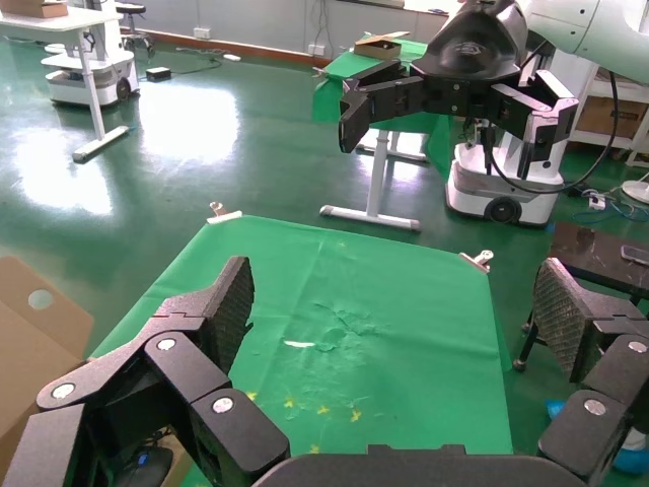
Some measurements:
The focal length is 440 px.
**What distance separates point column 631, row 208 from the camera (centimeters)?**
244.4

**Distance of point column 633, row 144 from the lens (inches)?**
117.2

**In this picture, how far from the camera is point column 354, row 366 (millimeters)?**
631

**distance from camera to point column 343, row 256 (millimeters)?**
852

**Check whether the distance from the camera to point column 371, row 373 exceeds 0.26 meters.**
yes

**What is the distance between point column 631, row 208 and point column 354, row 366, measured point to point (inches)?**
101.1

